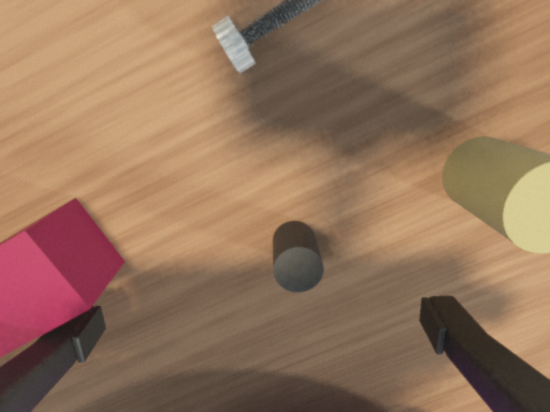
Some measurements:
Prompt: I'm trying to aim at the point at x=229, y=380 — tell me the sideways and up/down shift. [millimetres] Use a full sentence.
Response: To aim the arm at the point at x=229, y=380, jog it 13 millimetres left and 42 millimetres down.

Prompt: How big is the sideways gap from the hand to the cylinder, and which way, in millimetres? Use a full sentence.
Response: Seen from the wrist camera, the cylinder is offset from the fingertips by 62 millimetres right.

Prompt: How far from the tips of my gripper is the cap, in millimetres? Use a full sentence.
Response: Distance from the claw tips to the cap is estimated at 26 millimetres.

Prompt: What lateral and vertical jog brings the TCP onto the line toward the point at x=83, y=20, in millimetres? Use a full sentence.
Response: The sideways and vertical offset from the gripper's axis to the point at x=83, y=20 is 51 millimetres left and 88 millimetres up.

